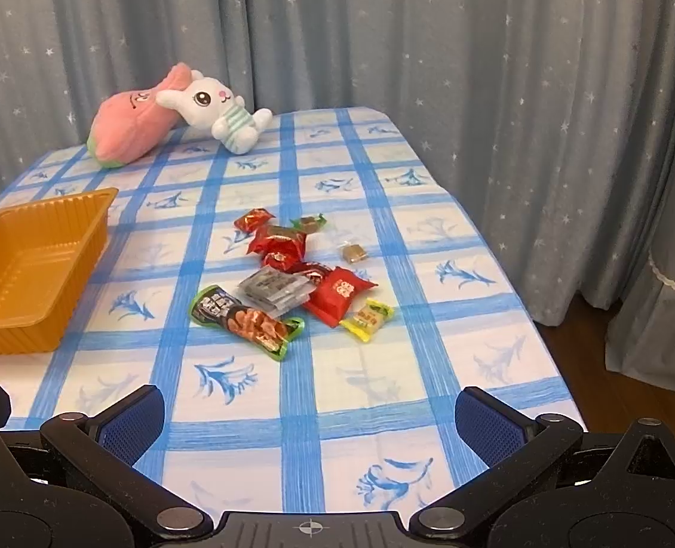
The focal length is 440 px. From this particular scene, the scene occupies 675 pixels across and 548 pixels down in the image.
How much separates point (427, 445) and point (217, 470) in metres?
0.16

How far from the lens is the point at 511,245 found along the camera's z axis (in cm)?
134.4

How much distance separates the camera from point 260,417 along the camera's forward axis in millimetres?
335

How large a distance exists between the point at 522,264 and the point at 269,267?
44.33 inches

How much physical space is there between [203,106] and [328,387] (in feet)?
1.77

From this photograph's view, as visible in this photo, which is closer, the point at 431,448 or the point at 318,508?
the point at 318,508

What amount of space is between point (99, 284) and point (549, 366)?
492mm

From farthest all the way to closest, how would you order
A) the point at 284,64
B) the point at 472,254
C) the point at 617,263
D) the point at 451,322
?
the point at 617,263 → the point at 284,64 → the point at 472,254 → the point at 451,322

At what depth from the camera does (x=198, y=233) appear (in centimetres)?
55.7

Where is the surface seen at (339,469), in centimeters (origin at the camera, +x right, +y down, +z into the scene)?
(0.3, 13.9, 29.7)

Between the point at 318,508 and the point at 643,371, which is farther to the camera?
the point at 643,371

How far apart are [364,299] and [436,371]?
11.2cm

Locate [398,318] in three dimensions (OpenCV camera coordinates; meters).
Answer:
(0.058, 0.042, 0.422)

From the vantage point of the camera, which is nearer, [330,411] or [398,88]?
[330,411]

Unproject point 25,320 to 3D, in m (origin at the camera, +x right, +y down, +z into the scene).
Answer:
(-0.280, 0.041, 0.330)

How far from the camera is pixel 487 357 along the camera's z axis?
373mm

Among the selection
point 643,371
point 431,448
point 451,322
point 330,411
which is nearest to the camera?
point 431,448

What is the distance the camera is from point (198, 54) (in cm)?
83.0

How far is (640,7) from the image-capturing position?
787mm

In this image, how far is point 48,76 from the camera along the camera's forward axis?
0.82m

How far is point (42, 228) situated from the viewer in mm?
537

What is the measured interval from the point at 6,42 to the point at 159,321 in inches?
36.05

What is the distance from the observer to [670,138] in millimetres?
1049
